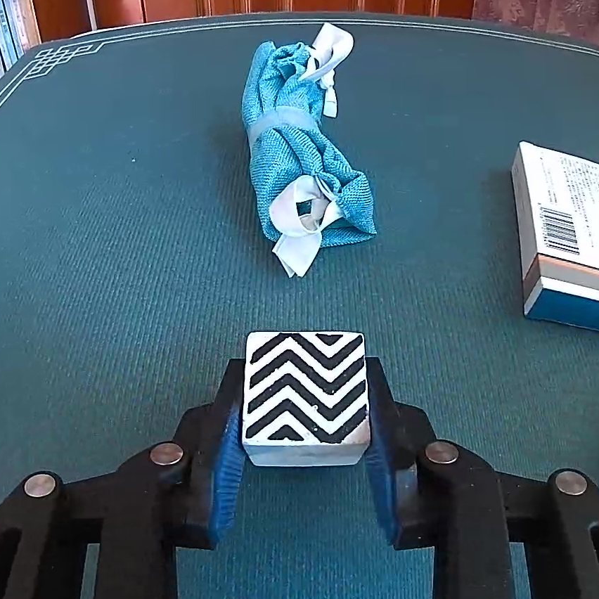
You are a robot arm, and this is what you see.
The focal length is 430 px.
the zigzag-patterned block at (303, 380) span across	3.0 centimetres
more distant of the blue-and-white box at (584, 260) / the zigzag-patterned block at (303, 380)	The blue-and-white box
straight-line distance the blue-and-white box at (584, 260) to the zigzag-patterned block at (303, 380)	13.0 centimetres
